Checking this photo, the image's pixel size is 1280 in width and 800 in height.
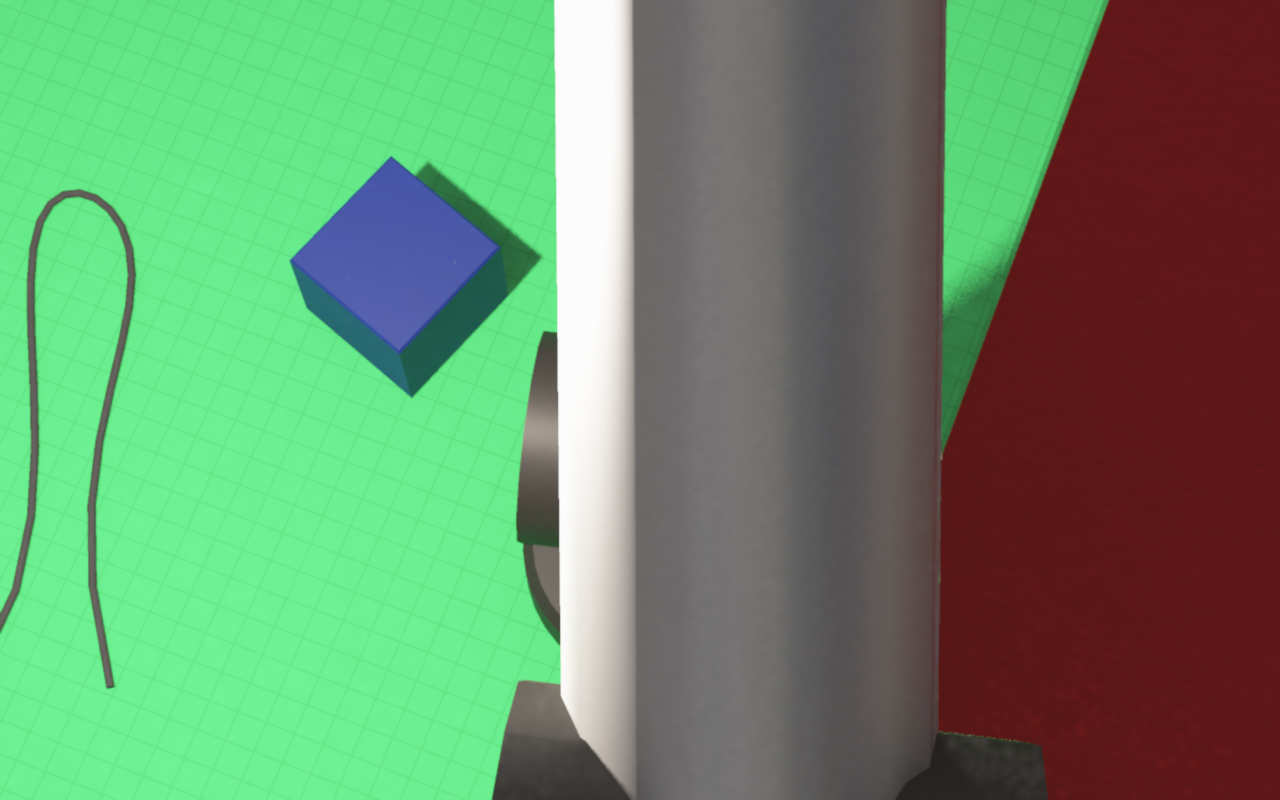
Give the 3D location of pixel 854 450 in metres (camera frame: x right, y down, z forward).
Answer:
(0.029, 0.007, 0.372)

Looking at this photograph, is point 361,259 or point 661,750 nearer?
point 661,750

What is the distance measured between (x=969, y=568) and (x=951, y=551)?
0.02 metres

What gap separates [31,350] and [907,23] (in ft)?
2.50

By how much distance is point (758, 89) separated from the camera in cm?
36.2

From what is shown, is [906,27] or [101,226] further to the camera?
[101,226]

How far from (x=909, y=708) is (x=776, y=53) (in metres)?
0.09

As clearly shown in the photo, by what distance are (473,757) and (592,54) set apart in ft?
2.26

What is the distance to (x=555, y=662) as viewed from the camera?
104.6cm

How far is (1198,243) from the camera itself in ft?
6.83

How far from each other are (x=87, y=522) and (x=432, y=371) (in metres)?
0.14

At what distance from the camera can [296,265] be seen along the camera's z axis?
1034mm

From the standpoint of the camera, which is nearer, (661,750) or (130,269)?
(661,750)

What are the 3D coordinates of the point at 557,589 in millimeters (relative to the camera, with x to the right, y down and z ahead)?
(-31, 70, 1018)

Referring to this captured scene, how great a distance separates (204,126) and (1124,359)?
1.09m

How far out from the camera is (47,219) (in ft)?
3.61

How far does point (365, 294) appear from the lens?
1.03m

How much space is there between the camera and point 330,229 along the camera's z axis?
3.406 ft

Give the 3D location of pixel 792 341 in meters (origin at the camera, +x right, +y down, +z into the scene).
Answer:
(0.020, -0.008, 0.367)

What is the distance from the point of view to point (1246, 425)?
2.04 meters

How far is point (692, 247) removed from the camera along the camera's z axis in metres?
0.37
